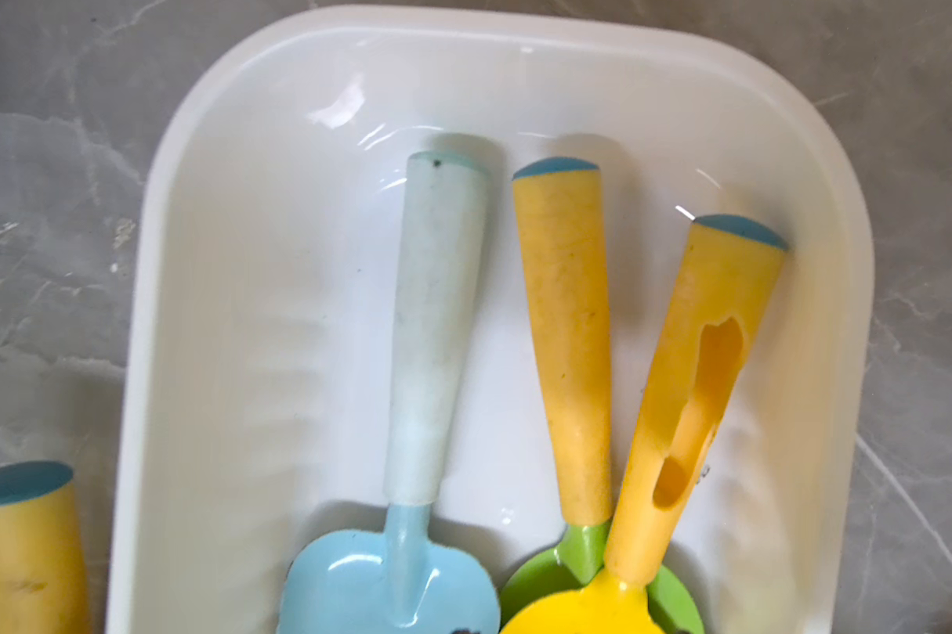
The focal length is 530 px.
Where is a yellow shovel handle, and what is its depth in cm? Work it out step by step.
Location: (735, 250)
Endpoints: (624, 581), (746, 218)
Size in pixels = sqrt((746 - 624)^2 + (581 - 218)^2) = 383 px
True size: about 10.3 cm
Depth = focal length * true size / size in pixels = 530 * 10.3 / 383 = 14.3 cm
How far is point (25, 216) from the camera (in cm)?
19.3
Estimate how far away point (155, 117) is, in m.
0.189
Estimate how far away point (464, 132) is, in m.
0.161
